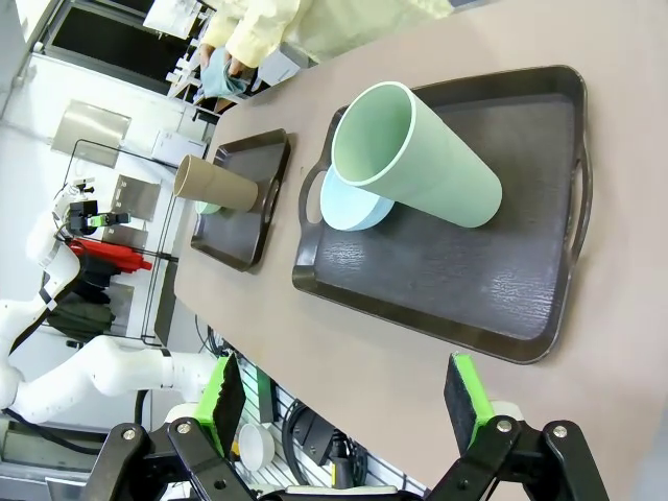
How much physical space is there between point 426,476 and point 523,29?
51.9cm

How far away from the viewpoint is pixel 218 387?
12.0cm

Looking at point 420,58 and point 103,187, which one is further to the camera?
point 103,187

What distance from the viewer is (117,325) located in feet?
12.35

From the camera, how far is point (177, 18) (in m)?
2.46

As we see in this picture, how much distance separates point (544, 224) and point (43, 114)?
422.8 centimetres

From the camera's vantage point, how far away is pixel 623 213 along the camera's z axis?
10.11 inches

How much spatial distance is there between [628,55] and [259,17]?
0.61m

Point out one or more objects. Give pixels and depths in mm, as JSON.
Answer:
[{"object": "pale green cup", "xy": [428, 157], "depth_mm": 259}]

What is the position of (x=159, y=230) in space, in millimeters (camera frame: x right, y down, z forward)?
(-1987, -319, 3874)

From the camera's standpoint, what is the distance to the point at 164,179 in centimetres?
378.2

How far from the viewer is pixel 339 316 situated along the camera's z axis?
50.4cm

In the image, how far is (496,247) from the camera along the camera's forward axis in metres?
0.35

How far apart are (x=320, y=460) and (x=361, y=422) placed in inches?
11.97

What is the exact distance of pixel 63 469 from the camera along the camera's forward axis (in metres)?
3.36

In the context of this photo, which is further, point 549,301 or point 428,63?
point 428,63

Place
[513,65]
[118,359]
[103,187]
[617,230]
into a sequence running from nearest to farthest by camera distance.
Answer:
[617,230]
[513,65]
[118,359]
[103,187]

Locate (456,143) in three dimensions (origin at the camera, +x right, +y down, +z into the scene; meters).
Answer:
(0.094, -0.092, 0.282)
